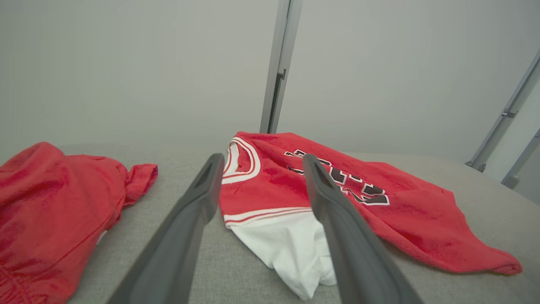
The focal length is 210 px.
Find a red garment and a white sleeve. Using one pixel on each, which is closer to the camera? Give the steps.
Red garment: at (66, 193), depth ~ 18.2 cm
White sleeve: at (284, 239), depth ~ 21.4 cm
Comparison: 18.2 < 21.4
Closer: red garment
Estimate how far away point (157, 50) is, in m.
0.581
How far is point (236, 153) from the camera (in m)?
0.408
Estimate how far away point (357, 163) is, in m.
0.365
